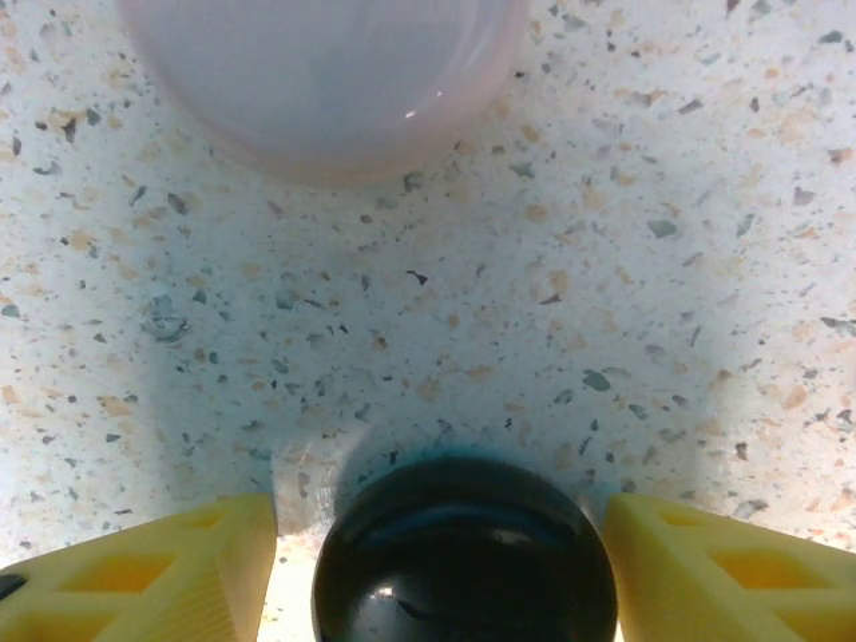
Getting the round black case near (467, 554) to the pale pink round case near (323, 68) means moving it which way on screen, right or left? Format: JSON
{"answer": "left"}
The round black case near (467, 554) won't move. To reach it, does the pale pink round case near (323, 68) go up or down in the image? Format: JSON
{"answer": "down"}
